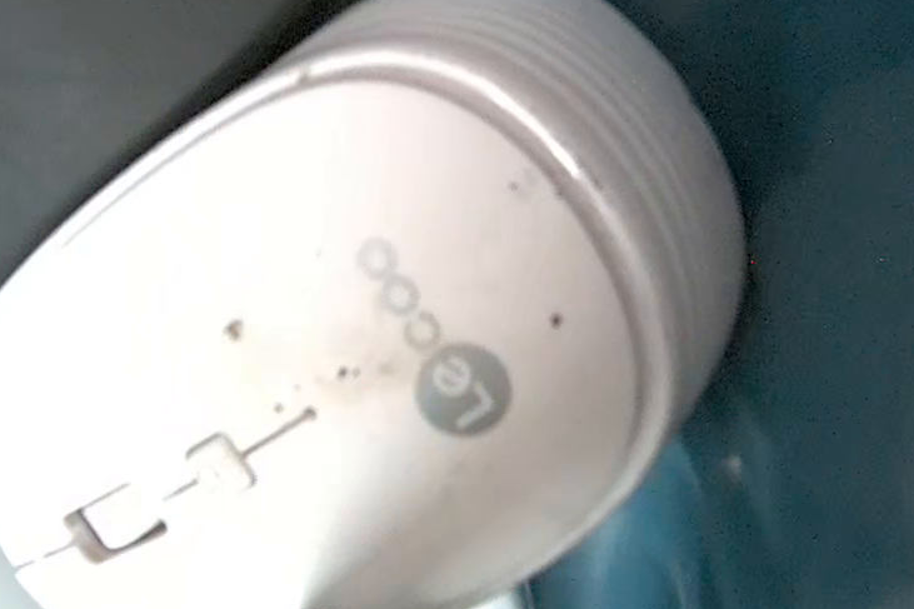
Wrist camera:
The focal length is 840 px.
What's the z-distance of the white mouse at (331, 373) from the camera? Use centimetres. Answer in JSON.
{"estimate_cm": 8.3}

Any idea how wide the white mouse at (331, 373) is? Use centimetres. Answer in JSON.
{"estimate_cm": 5.8}

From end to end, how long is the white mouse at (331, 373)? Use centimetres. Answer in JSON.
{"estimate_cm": 9.4}

